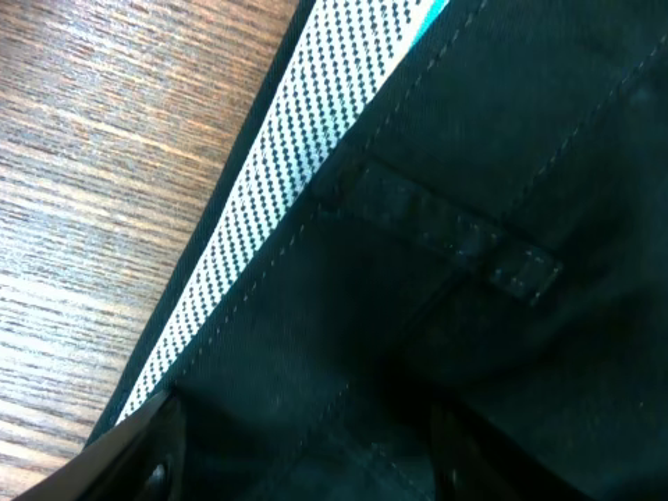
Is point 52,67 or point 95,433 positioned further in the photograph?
point 95,433

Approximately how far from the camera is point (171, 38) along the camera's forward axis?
0.08 metres

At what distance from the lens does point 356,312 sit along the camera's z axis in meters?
0.09

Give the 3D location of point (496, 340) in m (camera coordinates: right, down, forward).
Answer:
(0.033, 0.019, 0.095)

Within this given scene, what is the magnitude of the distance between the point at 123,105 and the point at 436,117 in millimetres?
58

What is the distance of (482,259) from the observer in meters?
0.09

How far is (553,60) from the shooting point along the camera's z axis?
0.08 m

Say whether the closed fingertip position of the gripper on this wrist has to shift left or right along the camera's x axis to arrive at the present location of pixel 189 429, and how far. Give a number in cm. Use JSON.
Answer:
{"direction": "left", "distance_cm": 2.5}

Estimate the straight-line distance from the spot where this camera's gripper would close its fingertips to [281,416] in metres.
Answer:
0.006

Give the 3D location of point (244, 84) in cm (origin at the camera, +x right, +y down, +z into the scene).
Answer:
(-1.7, -3.1, 8.4)

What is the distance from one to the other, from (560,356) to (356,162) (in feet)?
0.20

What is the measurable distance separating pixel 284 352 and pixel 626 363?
73mm

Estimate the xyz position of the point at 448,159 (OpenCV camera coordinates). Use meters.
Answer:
(0.021, -0.017, 0.084)

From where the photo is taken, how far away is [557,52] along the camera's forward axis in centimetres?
8.1

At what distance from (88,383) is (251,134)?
67 mm

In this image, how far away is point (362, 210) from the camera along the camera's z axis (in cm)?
8.5

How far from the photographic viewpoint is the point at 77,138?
8.3cm

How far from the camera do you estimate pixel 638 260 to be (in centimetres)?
9.3

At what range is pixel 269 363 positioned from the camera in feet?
0.30

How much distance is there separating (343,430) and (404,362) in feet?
0.07

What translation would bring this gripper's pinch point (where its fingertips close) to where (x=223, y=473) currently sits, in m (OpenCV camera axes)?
(-0.019, 0.015, 0.003)

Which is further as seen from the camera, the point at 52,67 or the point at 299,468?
the point at 299,468

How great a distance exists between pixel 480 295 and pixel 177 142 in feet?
0.22
